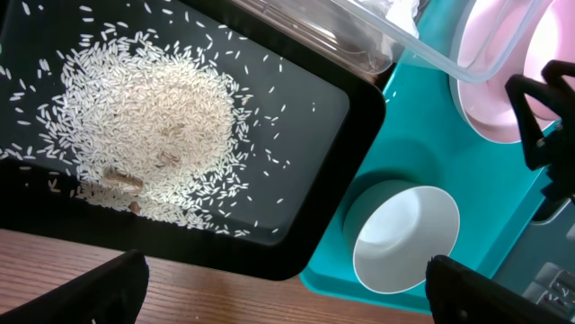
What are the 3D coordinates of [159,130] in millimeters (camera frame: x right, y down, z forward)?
(-100, -25, 225)

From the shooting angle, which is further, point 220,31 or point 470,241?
point 470,241

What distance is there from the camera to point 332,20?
0.229 meters

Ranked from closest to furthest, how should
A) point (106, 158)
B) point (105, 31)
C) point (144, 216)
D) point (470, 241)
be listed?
point (105, 31)
point (106, 158)
point (144, 216)
point (470, 241)

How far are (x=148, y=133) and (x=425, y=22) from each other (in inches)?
9.73

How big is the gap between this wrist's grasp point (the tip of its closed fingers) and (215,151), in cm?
16.7

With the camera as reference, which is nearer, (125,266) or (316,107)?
(125,266)

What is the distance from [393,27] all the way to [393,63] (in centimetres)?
12.2

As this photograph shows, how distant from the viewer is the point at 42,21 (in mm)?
185

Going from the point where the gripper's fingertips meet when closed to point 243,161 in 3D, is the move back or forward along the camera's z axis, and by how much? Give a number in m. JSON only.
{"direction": "forward", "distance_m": 0.161}

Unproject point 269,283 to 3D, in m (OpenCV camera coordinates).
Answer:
(-0.021, 0.130, 0.315)

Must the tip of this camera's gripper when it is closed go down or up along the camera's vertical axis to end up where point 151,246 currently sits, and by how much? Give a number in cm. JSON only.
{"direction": "down", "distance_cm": 3.2}

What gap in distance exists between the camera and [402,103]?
284 mm

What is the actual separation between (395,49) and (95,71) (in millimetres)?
223

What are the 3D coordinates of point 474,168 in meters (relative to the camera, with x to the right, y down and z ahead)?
(0.220, 0.007, 0.343)

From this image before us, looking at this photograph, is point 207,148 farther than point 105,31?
Yes

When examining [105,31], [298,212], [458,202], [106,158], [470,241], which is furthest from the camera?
[470,241]

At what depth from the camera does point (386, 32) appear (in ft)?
0.484

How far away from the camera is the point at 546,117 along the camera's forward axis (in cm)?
29.4

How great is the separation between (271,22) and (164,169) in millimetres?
144

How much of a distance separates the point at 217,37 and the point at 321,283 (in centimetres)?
26.4

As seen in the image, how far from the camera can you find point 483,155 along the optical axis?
1.113 ft

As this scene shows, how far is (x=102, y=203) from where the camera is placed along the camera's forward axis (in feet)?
0.761

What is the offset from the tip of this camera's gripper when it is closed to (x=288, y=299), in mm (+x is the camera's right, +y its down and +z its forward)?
(1, 122, 236)

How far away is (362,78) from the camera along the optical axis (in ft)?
0.743

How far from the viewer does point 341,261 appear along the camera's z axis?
331mm
